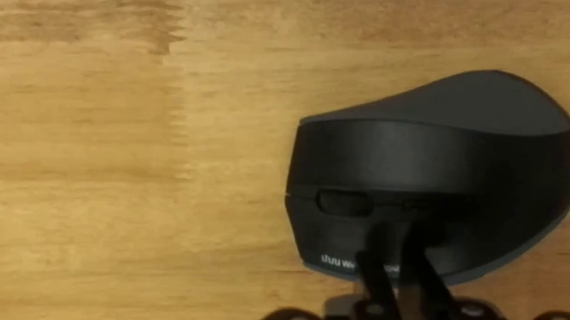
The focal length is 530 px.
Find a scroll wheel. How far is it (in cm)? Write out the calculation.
Location: (339, 202)
Edge pixels: (316, 201), (373, 205)
Size in the image = √((373 - 316)² + (205 - 201)²) = 57 px
Real size ≈ 1.9 cm
Depth = focal length × real size / size in the image = 530 × 1.9 / 57 = 17.7 cm
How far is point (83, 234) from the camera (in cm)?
19.9
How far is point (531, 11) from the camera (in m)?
0.18
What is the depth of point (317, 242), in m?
0.18
